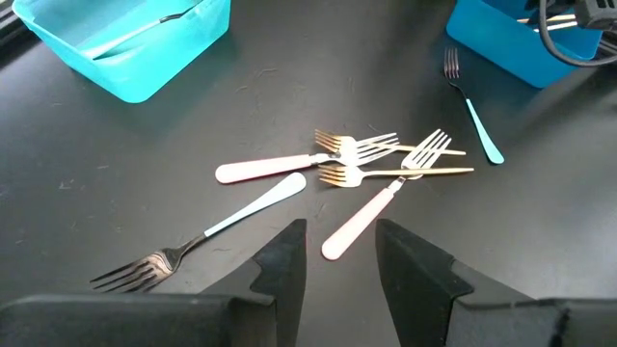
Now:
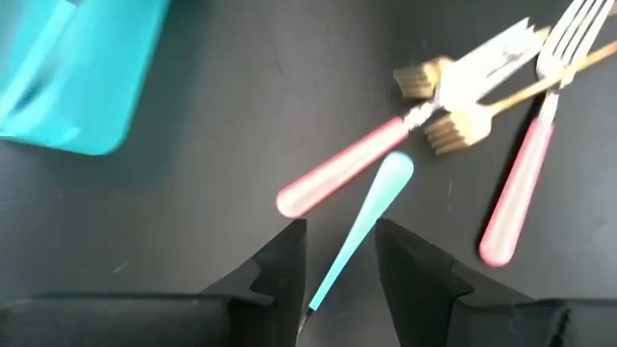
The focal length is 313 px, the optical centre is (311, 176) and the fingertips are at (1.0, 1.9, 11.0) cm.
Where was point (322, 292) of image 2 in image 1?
[218, 227]
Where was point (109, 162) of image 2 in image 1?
[132, 108]
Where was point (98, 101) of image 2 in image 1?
[148, 72]
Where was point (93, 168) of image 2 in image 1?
[121, 107]
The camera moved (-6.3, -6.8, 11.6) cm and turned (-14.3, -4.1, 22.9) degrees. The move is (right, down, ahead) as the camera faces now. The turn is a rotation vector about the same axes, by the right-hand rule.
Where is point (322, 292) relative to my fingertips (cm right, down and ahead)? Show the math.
In image 1: (218, 227)
Lens distortion: small
Without the rotation = (218, 227) rotated by (14.3, 4.1, -22.9) degrees = (254, 177)
Parallax in y = 177 - 292 = -115 px
Pixels from centre = 177 - 176 = 1 px
Depth = (focal length * move down - pixels from centre * move ahead) / parallax = (313 * (-6.8) - 1 * 11.6) / (-115) = (-2128.4 - 11.6) / (-115) = -2140 / (-115) = 18.6 cm
Right of the camera = (x - centre x) * depth / focal length = (322 - 311) * 18.6 / 313 = 0.7 cm
Down from the camera = (y - centre y) * depth / focal length = (292 - 176) * 18.6 / 313 = 6.9 cm
From the fingertips = (right, down, depth) - fingertips = (0.7, 6.9, 18.6) - (1.0, 1.9, 11.0) = (-0.3, 5.0, 7.6) cm
If I closed now, would that point be between the fingertips? no
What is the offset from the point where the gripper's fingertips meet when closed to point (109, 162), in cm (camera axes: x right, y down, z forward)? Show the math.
In image 1: (132, 108)
Lens distortion: small
Without the rotation = (132, 108) rotated by (14.3, 4.1, -22.9) degrees = (123, 102)
Parallax in y = 102 - 162 = -60 px
Pixels from centre = 102 - 176 = -74 px
Depth = (focal length * move down - pixels from centre * move ahead) / parallax = (313 * (-6.8) - (-74) * 11.6) / (-60) = (-2128.4 - (-858.4)) / (-60) = -1270 / (-60) = 21.2 cm
Right of the camera = (x - centre x) * depth / focal length = (109 - 311) * 21.2 / 313 = -13.7 cm
Down from the camera = (y - centre y) * depth / focal length = (162 - 176) * 21.2 / 313 = -0.9 cm
From the fingertips = (right, down, depth) - fingertips = (-13.7, -0.9, 21.2) - (1.0, 1.9, 11.0) = (-14.7, -2.8, 10.2) cm
If I closed now, would that point be between the fingertips? no
